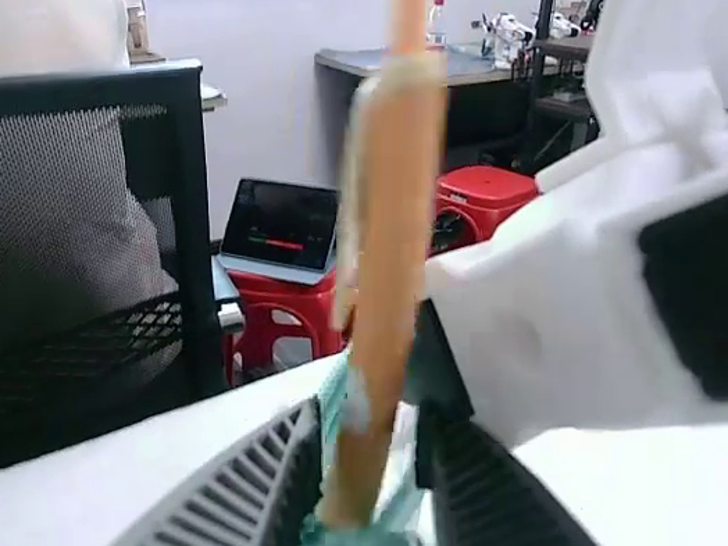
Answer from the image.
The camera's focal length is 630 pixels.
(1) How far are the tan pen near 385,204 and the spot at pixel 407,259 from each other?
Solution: 0.4 inches
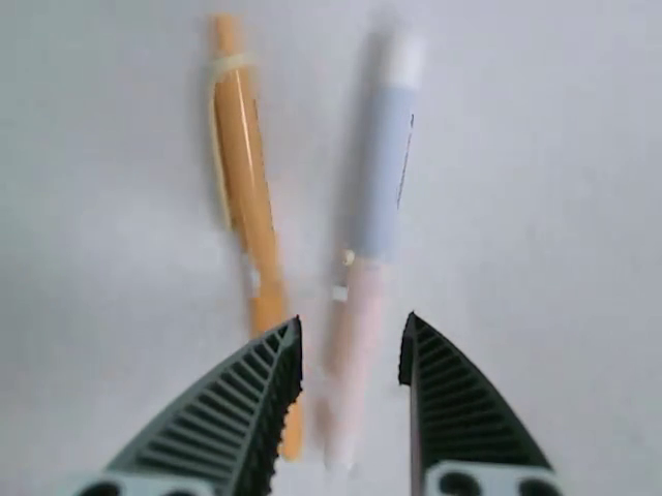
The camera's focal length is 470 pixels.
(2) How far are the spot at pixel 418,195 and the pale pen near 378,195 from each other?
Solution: 0.5 inches
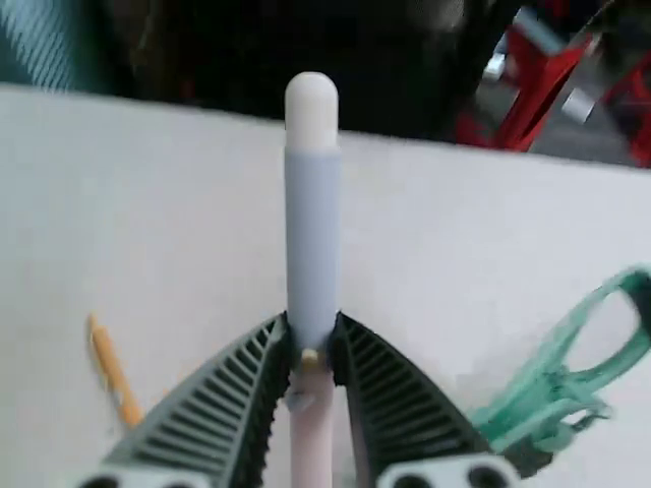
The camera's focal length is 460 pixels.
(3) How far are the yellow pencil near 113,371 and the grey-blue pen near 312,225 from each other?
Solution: 12.2 inches
